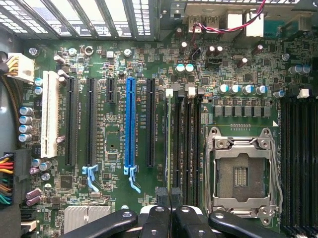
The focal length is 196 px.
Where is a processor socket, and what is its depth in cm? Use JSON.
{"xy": [241, 170], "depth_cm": 20.6}
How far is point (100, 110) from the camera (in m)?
0.21
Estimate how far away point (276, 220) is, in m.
0.21
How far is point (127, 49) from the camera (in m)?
0.21
